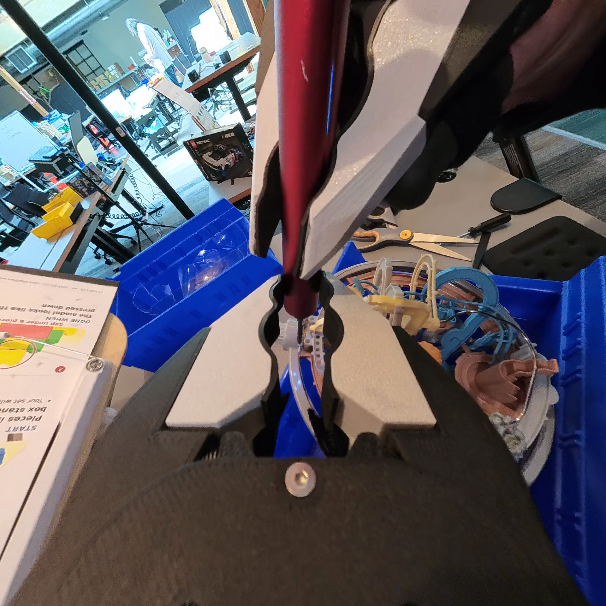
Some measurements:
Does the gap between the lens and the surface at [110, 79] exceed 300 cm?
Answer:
yes
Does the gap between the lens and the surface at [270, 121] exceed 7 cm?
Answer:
yes
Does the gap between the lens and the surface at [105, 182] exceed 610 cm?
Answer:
no
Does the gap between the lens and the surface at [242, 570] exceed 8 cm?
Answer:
no
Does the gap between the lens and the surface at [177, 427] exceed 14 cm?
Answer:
no
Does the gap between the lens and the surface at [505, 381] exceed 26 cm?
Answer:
no
